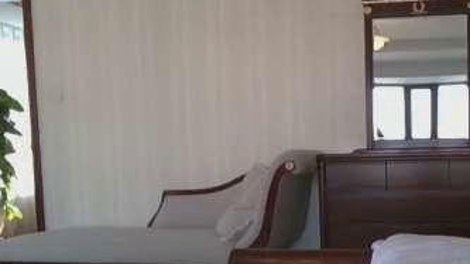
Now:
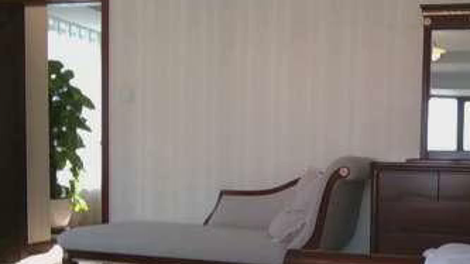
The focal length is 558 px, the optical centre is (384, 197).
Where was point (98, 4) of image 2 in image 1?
[19, 0]
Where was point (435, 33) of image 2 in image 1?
[376, 21]
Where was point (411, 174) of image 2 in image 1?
[358, 165]
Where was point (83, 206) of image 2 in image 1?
[17, 215]
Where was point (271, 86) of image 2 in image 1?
[211, 81]
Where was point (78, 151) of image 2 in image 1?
[8, 157]
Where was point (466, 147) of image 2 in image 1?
[413, 135]
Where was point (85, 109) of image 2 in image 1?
[13, 112]
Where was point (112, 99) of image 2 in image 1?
[40, 100]
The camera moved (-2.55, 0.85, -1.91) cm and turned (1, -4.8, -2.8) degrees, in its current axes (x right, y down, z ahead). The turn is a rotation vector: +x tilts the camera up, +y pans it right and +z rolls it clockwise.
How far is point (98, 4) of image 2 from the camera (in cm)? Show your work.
In image 1: (19, 0)
Lens distortion: small
Corrected for the turn = (19, 0) rotated by (-1, 4.8, 2.8) degrees = (93, 5)
Parallax in x = 93 - 98 = -5 px, too small to triangulate
Estimated depth ~ 396.3 cm
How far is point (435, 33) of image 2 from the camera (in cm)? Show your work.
In image 1: (376, 21)
Lens distortion: small
Corrected for the turn = (376, 21) rotated by (-1, 4.8, 2.8) degrees = (431, 32)
Parallax in x = 431 - 435 = -4 px, too small to triangulate
Estimated depth ~ 346.9 cm
